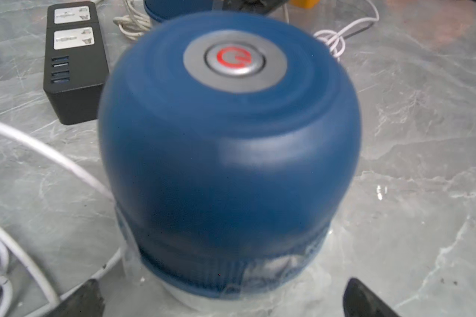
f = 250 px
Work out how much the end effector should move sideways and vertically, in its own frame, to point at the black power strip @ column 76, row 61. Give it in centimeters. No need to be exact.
Go 13 centimeters left and 5 centimeters up.
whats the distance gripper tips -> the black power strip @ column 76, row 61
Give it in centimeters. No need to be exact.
Roughly 21 centimeters.
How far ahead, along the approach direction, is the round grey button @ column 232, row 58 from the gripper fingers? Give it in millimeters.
Roughly 12 millimeters ahead of the tips.
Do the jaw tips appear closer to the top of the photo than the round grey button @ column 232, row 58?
No.
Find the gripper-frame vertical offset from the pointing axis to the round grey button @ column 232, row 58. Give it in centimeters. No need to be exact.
It's 8 centimeters up.
